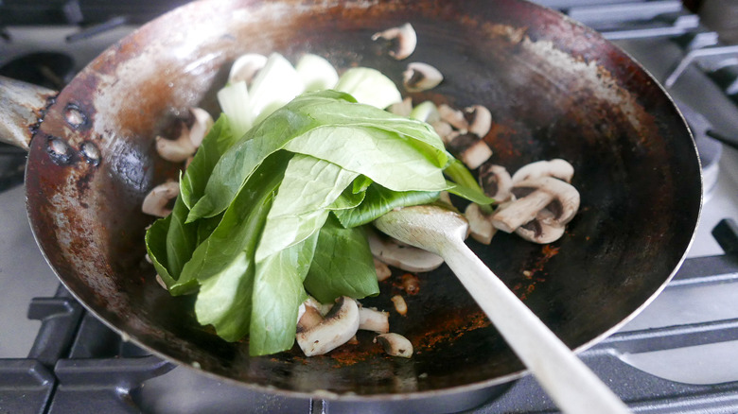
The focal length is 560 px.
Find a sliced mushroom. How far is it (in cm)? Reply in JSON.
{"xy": [538, 202], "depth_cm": 26.5}
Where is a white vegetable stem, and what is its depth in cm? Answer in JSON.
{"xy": [273, 87], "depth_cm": 28.5}
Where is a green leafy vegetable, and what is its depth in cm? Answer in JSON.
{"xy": [293, 210], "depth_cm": 20.7}
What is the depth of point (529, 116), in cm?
30.7
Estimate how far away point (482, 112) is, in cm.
30.6
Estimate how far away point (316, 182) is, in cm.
21.4
